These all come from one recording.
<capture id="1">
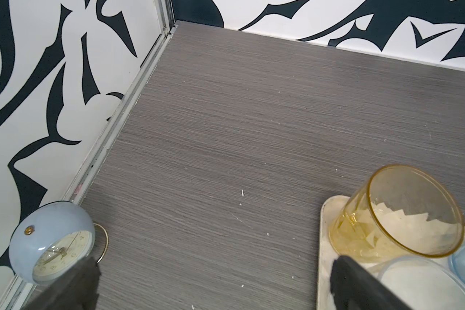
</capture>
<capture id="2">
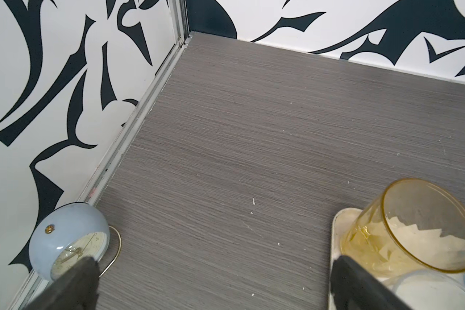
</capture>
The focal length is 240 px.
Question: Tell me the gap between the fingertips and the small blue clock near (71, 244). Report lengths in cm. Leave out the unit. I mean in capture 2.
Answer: 25.7

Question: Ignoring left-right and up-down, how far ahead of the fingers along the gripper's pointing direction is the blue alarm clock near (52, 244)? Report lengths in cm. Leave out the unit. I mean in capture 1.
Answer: 12.9

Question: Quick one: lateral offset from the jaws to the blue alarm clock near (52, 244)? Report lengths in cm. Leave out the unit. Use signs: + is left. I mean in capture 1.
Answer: 17.5

